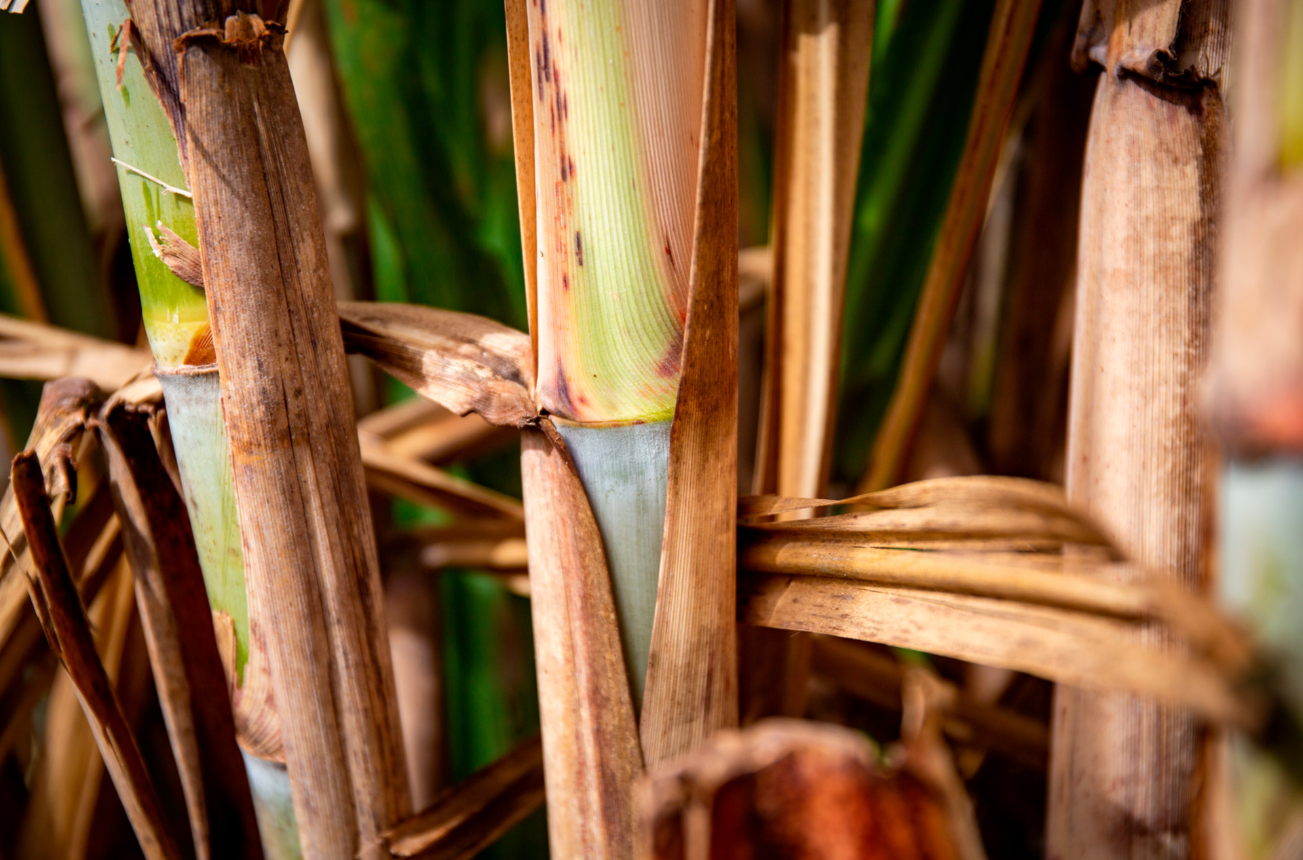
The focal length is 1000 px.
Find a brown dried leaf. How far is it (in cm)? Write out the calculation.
Location: (999, 637)
Endpoints: (742, 586), (1261, 704)
Apparent span = sqrt((1261 - 742)**2 + (704 - 586)**2) = 532 px
Physical span ~ 8.8 cm
Distance from the camera = focal length * physical span / apparent span = 1000 * 8.8 / 532 = 16.5 cm
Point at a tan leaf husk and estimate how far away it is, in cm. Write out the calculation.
Location: (448, 357)
Endpoints: (339, 310), (532, 394)
Apparent span = sqrt((532 - 339)**2 + (394 - 310)**2) = 210 px
Physical span ~ 4.5 cm
Distance from the camera = focal length * physical span / apparent span = 1000 * 4.5 / 210 = 21.4 cm
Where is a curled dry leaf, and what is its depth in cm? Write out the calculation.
Location: (989, 589)
Endpoints: (743, 531), (1251, 651)
Apparent span = sqrt((1251 - 743)**2 + (651 - 531)**2) = 522 px
Physical span ~ 9.1 cm
Distance from the camera = focal length * physical span / apparent span = 1000 * 9.1 / 522 = 17.4 cm
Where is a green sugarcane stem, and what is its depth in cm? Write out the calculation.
Location: (627, 521)
Endpoints: (617, 425), (640, 709)
Apparent span = sqrt((640 - 617)**2 + (709 - 425)**2) = 285 px
Physical span ~ 5.5 cm
Distance from the camera = focal length * physical span / apparent span = 1000 * 5.5 / 285 = 19.3 cm
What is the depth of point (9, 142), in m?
0.308
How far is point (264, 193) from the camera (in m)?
0.195
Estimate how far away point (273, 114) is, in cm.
19.4
